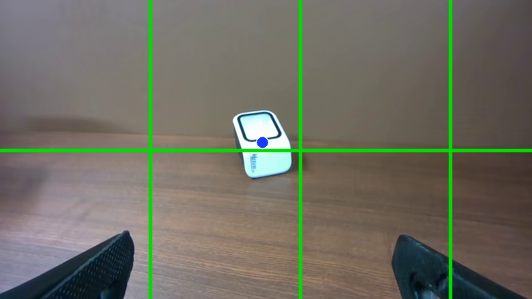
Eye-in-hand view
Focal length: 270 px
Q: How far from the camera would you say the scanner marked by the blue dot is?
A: 48.4 centimeters
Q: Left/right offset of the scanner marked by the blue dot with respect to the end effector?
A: left 0.5 centimeters
